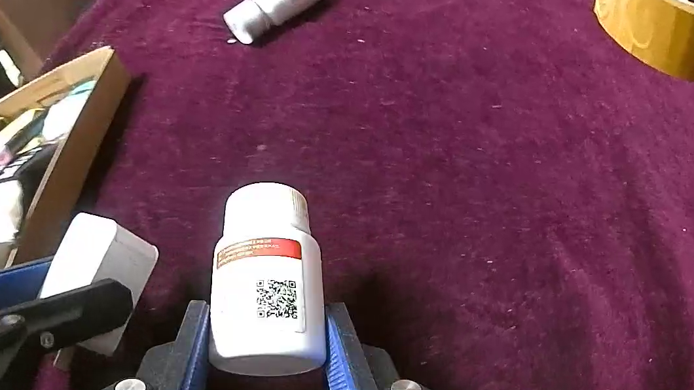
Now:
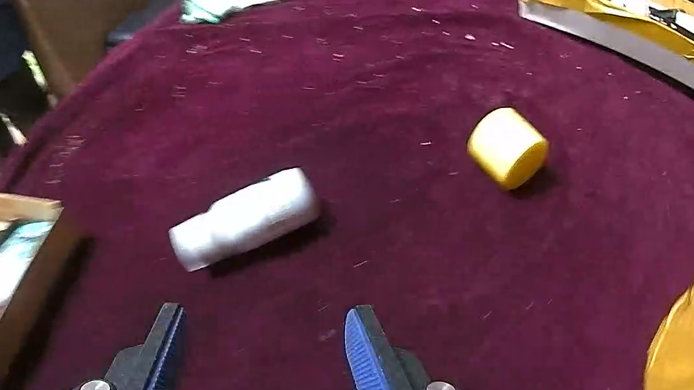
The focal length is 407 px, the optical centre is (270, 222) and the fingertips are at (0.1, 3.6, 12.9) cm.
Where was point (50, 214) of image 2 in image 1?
[102, 60]
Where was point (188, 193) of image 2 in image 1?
[218, 23]
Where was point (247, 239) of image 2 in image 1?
[280, 12]
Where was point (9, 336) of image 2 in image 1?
[83, 146]
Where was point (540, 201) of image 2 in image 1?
out of view
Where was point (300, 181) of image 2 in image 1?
out of view
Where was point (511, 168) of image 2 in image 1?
out of view
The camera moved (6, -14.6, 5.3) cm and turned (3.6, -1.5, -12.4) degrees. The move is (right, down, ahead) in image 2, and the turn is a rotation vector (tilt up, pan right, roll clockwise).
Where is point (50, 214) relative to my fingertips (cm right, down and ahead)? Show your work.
Same point in image 1: (102, 60)
Lens distortion: too large to triangulate
Depth by eye ≈ 28.1 cm
Right of the camera ≈ -17.0 cm
Down from the camera ≈ -0.6 cm
Offset = (right, down, depth) - fingertips = (-17.0, -0.6, 28.1) - (0.1, 3.6, 12.9) = (-17.1, -4.2, 15.2) cm
Between the fingers? no
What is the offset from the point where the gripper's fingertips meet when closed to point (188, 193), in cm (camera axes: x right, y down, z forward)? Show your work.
Same point in image 1: (218, 23)
Lens distortion: too large to triangulate
Depth by eye ≈ 29.8 cm
Right of the camera = (x - centre x) · depth / focal length = (188 - 270) · 29.8 / 407 = -6.0 cm
Down from the camera = (y - centre y) · depth / focal length = (193 - 222) · 29.8 / 407 = -2.1 cm
Offset = (right, down, depth) - fingertips = (-6.0, -2.1, 29.8) - (0.1, 3.6, 12.9) = (-6.1, -5.7, 16.9) cm
Between the fingers? no
